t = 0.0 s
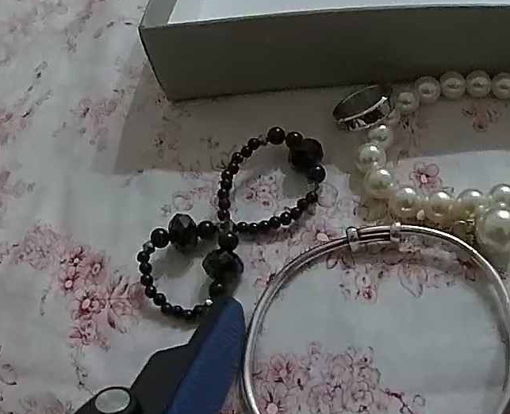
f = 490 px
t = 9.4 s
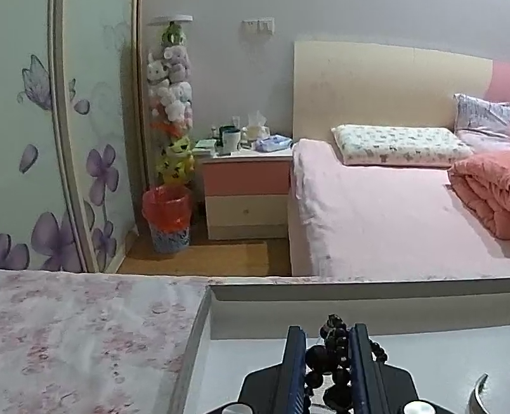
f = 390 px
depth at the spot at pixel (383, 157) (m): 1.717
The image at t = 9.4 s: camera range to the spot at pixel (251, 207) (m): 2.010
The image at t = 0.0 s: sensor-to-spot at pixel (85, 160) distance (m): 0.177
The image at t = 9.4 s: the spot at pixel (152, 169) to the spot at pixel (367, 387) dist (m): 2.255
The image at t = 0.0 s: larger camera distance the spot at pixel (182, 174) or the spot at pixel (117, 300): spot at pixel (182, 174)
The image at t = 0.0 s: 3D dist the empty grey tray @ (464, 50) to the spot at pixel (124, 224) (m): 0.126
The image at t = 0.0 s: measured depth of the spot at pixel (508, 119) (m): 0.147
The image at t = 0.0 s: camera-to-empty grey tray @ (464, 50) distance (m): 0.147
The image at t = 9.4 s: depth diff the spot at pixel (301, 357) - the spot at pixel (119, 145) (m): -1.834
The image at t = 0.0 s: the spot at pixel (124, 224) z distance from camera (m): 0.156
